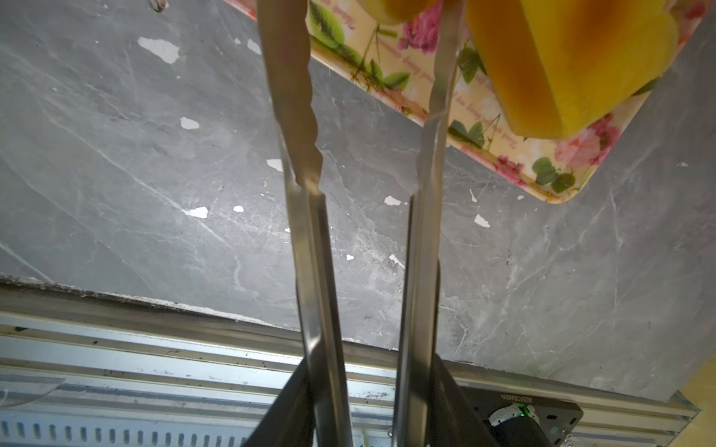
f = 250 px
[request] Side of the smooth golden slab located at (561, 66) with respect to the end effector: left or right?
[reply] right
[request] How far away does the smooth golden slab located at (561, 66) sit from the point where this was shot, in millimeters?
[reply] 127 mm
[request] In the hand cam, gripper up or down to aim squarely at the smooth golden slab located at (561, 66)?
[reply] up
